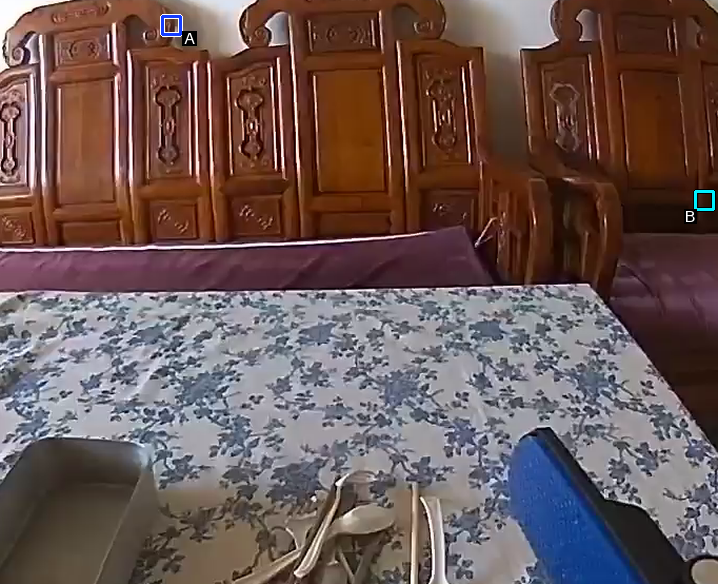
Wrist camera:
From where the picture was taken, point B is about 1.56 meters away.
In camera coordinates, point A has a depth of 1.56 meters.
